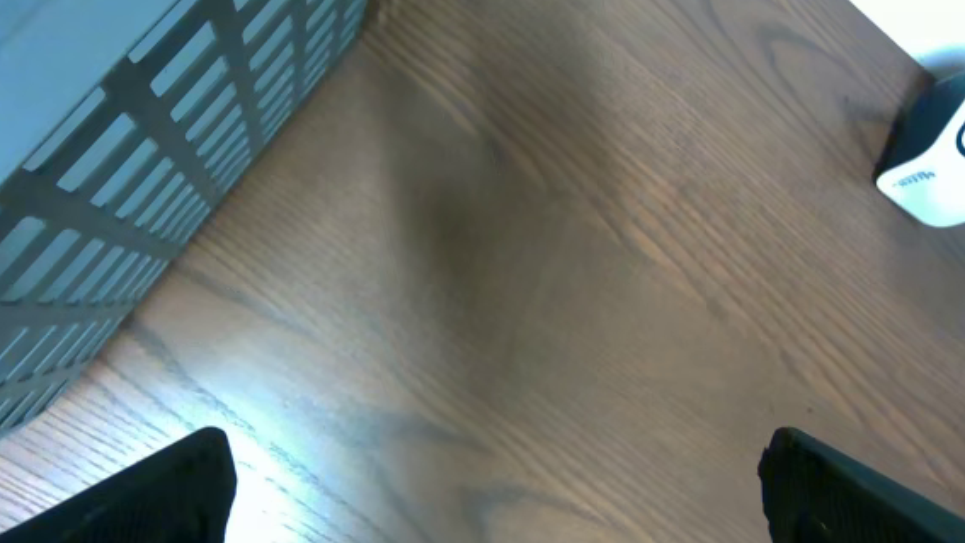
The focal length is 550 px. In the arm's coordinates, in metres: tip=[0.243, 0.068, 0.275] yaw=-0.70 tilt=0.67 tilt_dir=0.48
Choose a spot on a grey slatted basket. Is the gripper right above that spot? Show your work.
Grey slatted basket: pixel (74, 235)
Spot straight below the gripper: (365, 378)
Offset right in the picture ≈ -0.111 m
Offset up in the picture ≈ 0.056 m
Picture right, in the arm's axes = (cos(yaw), sin(yaw)) = (cos(-0.70), sin(-0.70)) = (0.765, -0.644)
Picture up, in the arm's axes = (-sin(yaw), cos(yaw)) = (0.644, 0.765)
Move = offset right × picture right + offset up × picture up = -0.111 × (0.765, -0.644) + 0.056 × (0.644, 0.765) = (-0.049, 0.114) m
Goal = tip + move = (0.243, 0.068) + (-0.049, 0.114) = (0.194, 0.182) m
Length of the move = √((-0.049)² + 0.114²) = 0.124 m
Lined up (within 0.02 m)? 0.124 ≥ 0.02, so no
